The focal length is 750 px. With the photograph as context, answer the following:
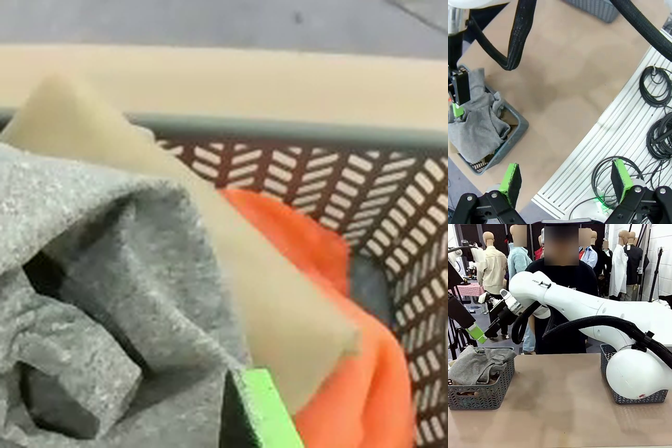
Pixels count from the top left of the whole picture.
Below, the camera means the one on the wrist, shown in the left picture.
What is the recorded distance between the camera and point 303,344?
0.257 metres

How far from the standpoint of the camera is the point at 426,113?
0.484m

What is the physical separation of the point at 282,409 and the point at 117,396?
0.321 feet

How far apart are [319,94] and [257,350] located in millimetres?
262

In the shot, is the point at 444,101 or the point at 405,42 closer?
the point at 444,101

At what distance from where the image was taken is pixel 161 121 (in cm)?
32.0

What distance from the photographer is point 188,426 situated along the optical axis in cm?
21.9

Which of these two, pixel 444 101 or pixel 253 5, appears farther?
pixel 253 5

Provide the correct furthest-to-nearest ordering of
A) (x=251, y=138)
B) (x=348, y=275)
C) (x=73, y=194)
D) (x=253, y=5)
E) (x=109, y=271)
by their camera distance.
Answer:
(x=253, y=5)
(x=348, y=275)
(x=251, y=138)
(x=109, y=271)
(x=73, y=194)

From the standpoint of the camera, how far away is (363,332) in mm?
285

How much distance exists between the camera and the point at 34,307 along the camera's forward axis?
0.201 m

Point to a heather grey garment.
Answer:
(17,386)

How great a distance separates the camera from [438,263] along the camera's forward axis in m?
0.363

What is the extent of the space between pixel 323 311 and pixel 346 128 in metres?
0.100

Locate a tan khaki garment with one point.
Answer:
[267, 288]

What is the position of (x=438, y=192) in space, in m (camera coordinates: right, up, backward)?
(0.102, 0.015, -0.353)

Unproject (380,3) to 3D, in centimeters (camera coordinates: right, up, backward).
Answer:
(35.8, 49.6, -165.0)

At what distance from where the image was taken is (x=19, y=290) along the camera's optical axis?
0.198m

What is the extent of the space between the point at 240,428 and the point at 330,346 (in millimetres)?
139
